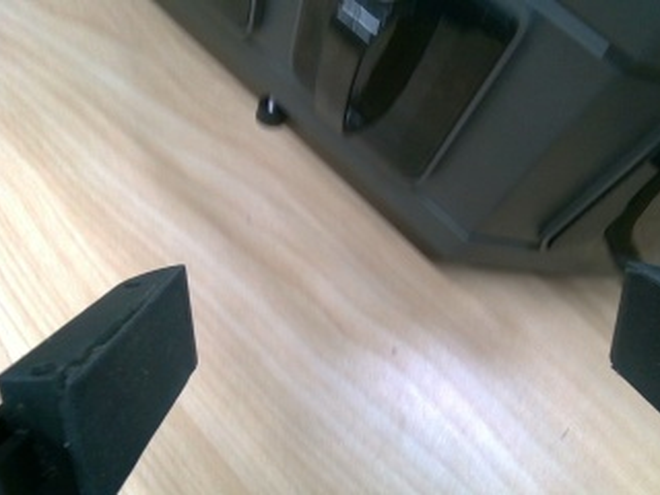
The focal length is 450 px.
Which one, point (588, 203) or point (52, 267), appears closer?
point (588, 203)

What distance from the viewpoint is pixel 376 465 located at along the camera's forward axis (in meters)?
0.177

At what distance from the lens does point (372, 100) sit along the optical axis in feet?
0.566

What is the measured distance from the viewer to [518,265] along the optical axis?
211 mm

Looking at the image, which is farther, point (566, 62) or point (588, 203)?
point (588, 203)

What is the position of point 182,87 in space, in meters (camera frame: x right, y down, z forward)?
(-0.079, -0.087, 0.249)

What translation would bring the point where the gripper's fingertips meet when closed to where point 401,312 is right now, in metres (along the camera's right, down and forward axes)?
(0.018, 0.025, 0.101)

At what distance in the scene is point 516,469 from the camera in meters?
0.188

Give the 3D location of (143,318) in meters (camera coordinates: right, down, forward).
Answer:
(-0.029, 0.011, 0.072)

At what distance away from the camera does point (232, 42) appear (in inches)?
9.14

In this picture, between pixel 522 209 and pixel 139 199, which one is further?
pixel 139 199

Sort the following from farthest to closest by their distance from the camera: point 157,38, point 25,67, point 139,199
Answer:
point 157,38 → point 25,67 → point 139,199

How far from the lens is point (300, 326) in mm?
198

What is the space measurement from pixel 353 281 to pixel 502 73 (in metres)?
0.112

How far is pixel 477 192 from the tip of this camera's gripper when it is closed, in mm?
81

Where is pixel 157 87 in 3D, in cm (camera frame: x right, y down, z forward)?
(-9.1, -8.5, 24.5)

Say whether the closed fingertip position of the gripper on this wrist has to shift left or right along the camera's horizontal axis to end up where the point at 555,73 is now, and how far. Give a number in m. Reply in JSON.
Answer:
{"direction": "right", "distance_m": 0.052}

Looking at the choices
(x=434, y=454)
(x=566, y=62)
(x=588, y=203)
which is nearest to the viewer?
(x=566, y=62)

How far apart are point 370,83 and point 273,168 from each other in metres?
0.087

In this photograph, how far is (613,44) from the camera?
0.117 metres

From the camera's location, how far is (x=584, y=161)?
0.150 meters

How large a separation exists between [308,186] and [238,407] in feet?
0.371

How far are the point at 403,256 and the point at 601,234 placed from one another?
0.091 m

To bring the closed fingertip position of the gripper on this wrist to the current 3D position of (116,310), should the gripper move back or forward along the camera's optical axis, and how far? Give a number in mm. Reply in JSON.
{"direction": "back", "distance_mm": 39}

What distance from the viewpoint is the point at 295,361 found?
0.190 metres

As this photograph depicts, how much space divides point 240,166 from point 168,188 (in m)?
0.037

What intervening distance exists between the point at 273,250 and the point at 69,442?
157 mm
